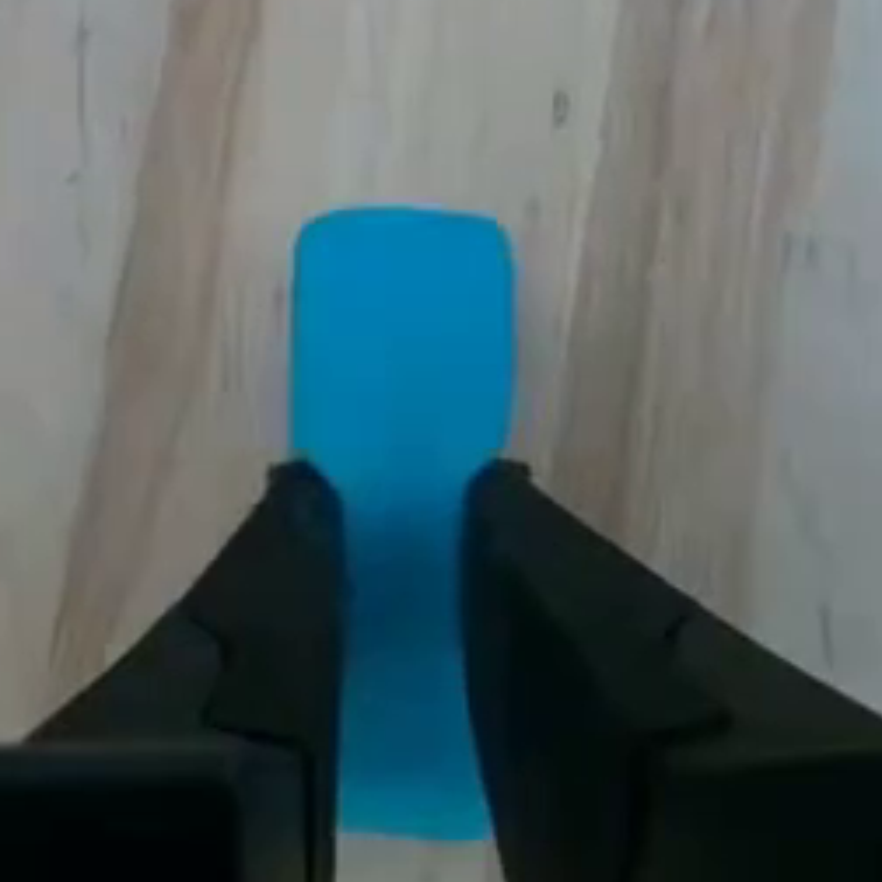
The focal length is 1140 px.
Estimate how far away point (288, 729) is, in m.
0.06
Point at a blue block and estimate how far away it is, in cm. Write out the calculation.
Pixel: (400, 341)
Opposite edges: (402, 211), (402, 834)
Size in the image = 834 - 211 = 623 px
Physical size ≈ 5.8 cm
Depth = focal length × physical size / size in the image = 1140 × 5.8 / 623 = 10.6 cm
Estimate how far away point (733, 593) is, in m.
0.12
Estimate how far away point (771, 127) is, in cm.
12.1
